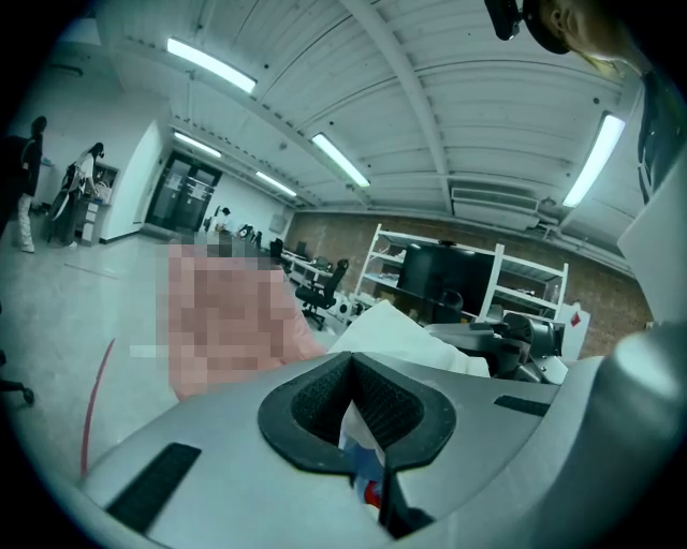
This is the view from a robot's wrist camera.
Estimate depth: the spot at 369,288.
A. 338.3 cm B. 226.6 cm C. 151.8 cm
A
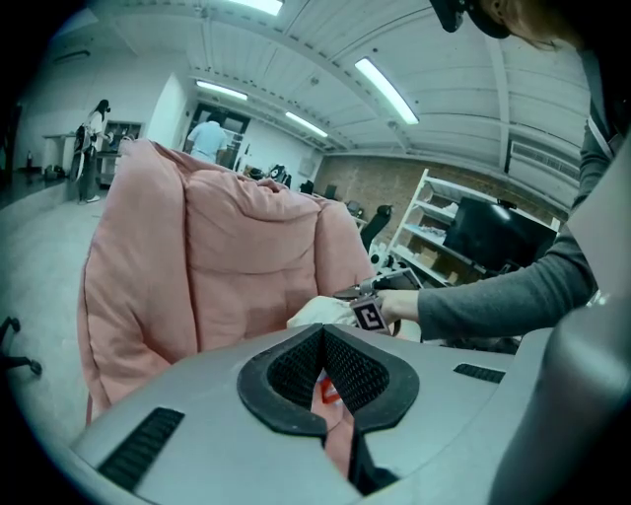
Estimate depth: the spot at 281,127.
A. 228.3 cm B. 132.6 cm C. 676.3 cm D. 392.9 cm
D
